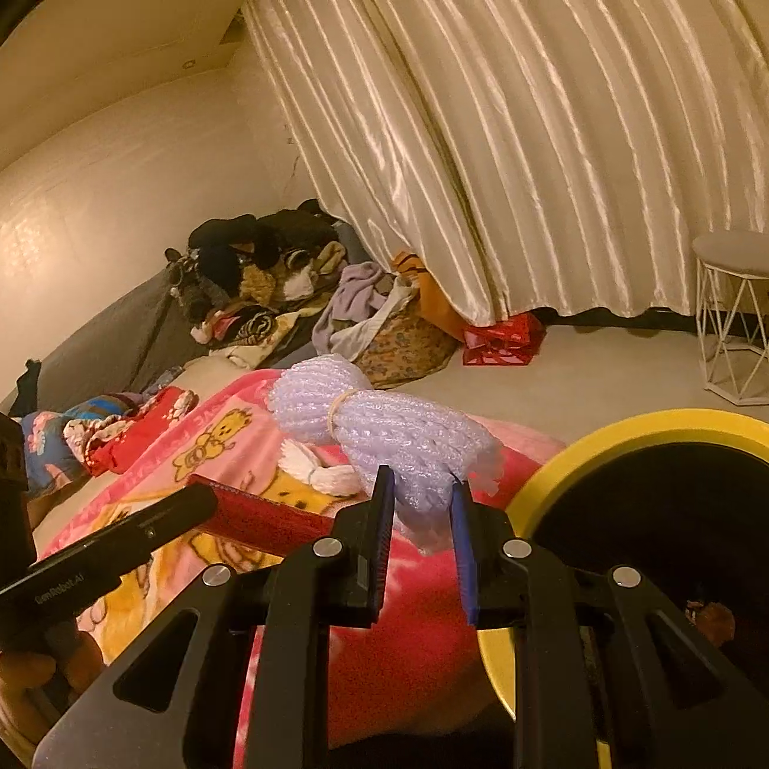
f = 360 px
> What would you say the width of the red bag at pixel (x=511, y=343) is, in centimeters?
19 cm
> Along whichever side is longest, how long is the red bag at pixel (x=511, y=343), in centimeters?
34 cm
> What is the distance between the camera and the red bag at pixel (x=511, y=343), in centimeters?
148 cm
